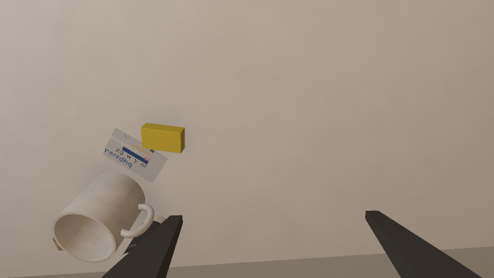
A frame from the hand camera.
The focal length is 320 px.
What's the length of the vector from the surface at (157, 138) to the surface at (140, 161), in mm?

~65mm.

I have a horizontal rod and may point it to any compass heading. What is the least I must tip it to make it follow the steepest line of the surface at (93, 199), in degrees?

~89°.

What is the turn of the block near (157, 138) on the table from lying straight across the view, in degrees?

~4°.

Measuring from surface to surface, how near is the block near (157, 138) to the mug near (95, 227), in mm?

~72mm.

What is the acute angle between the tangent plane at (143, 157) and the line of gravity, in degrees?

~90°.

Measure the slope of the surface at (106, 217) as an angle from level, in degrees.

~90°.

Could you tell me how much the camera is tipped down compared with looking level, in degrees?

~63°.

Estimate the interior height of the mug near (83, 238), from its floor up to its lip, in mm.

~94mm.

